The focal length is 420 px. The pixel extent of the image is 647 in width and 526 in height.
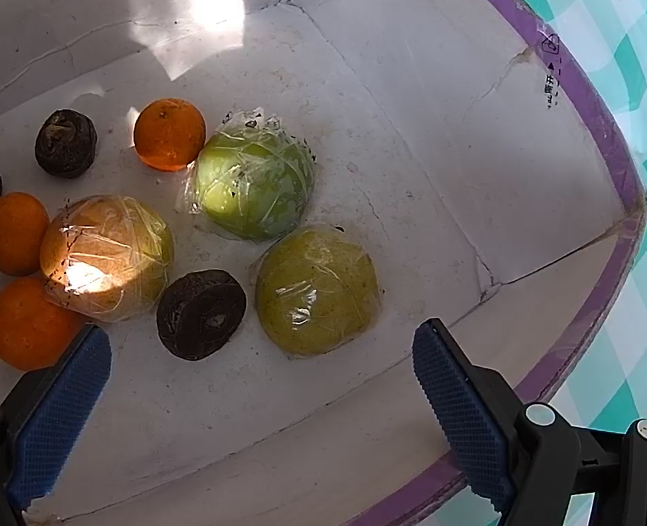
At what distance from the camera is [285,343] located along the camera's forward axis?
19.1 cm

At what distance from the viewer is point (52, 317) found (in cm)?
15.1

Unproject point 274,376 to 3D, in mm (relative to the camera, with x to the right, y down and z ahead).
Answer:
(-22, 54, 198)

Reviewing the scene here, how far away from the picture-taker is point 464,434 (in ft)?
0.284

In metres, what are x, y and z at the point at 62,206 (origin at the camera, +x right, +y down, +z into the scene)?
(-0.140, -0.028, 0.197)

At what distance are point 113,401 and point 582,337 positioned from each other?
19.2cm

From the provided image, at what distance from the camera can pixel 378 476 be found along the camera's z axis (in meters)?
0.105

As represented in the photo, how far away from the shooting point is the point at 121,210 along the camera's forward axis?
6.47 inches

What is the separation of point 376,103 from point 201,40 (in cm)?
12.2

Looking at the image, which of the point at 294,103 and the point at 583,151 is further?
the point at 294,103

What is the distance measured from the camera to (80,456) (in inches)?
6.52

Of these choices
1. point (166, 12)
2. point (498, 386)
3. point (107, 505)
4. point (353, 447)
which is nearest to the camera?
point (498, 386)

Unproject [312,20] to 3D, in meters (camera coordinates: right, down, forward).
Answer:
(-0.004, -0.167, 0.260)

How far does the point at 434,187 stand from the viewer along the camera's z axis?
9.48 inches

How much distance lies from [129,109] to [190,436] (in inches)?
7.29

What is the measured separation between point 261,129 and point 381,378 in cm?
13.2

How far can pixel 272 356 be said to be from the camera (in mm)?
200

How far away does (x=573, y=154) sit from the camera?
15.7 centimetres

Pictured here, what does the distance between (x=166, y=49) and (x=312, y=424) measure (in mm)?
237

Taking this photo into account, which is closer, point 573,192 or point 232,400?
point 573,192

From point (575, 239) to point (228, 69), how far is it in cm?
21.6

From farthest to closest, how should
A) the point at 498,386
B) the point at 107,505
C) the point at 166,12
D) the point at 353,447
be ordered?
the point at 166,12, the point at 107,505, the point at 353,447, the point at 498,386

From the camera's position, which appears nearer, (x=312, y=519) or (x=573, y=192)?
(x=312, y=519)
